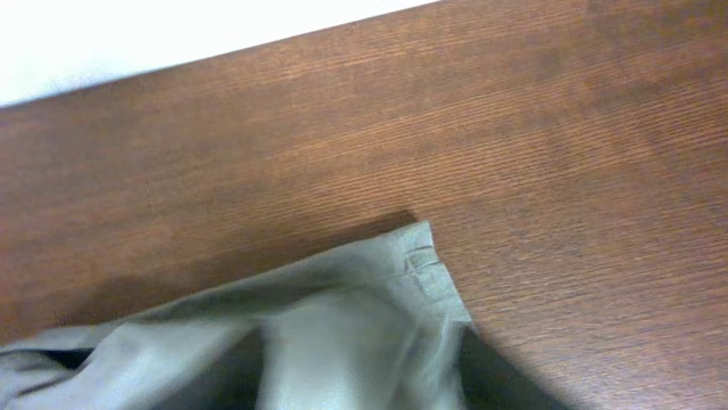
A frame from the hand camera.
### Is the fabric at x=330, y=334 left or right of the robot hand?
Left

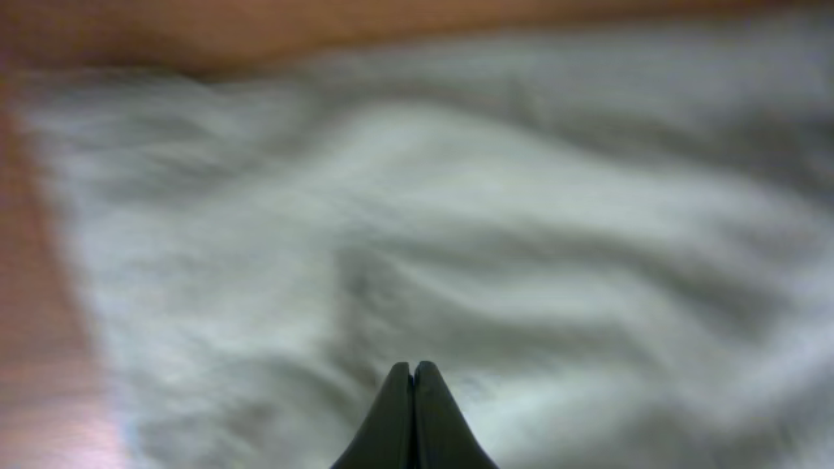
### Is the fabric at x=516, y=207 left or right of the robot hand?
Right

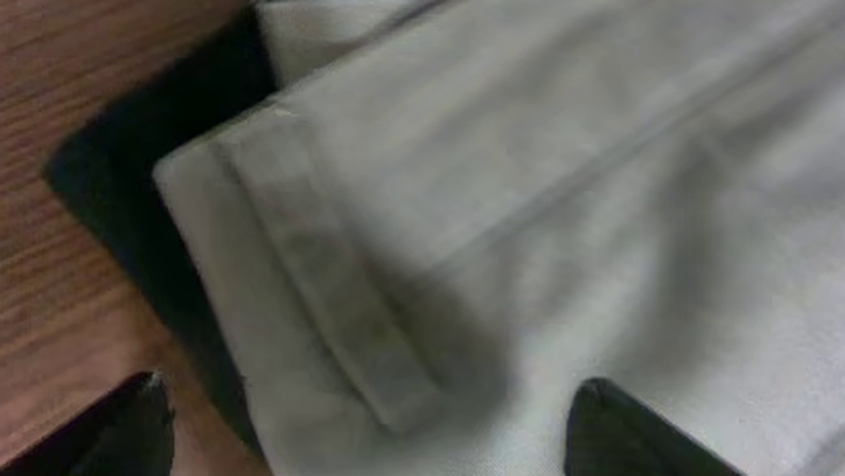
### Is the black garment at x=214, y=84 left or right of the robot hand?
Left

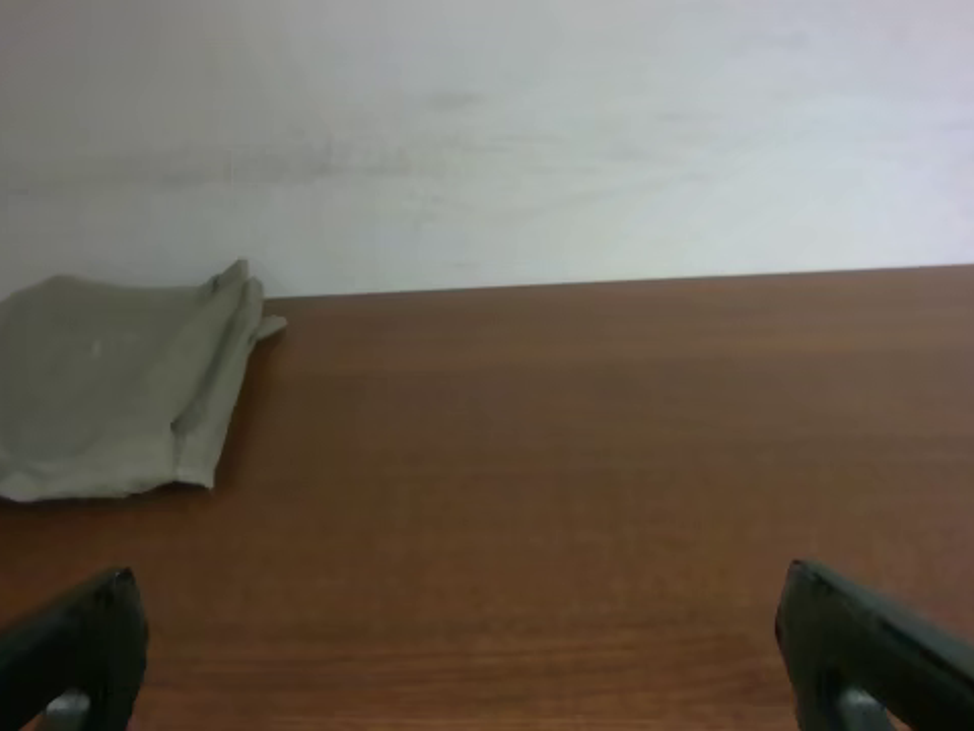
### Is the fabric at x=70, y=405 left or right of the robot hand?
Left

